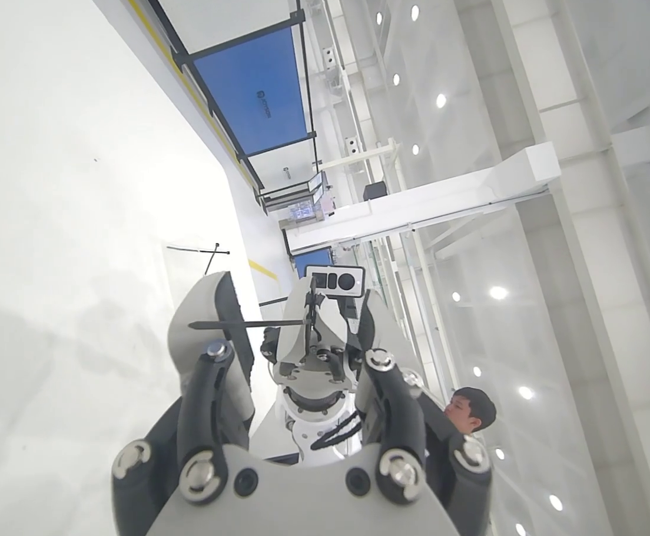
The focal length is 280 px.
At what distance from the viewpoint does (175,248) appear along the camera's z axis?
0.36 meters

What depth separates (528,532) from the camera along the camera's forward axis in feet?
10.94

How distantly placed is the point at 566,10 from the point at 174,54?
10.682 ft

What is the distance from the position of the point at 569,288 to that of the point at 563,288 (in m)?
0.06

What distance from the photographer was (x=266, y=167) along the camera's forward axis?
360.9 cm

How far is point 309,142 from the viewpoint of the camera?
11.070 ft

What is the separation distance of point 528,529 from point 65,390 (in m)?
5.52

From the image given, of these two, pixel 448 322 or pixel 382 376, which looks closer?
pixel 382 376

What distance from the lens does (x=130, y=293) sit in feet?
0.81

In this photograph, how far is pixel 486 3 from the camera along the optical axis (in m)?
2.99

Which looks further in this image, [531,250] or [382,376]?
[531,250]

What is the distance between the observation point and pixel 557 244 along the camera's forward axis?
2.86 m

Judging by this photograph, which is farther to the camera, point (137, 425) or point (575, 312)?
point (575, 312)

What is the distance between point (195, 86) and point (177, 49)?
0.39 m

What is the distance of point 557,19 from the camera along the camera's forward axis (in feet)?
8.52

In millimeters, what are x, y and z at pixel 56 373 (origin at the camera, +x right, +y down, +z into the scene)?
(-178, 69, 154)

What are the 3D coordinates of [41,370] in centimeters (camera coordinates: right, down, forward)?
(-17.9, 6.4, 14.5)

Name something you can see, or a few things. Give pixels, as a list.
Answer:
- zip tie (258, 321)
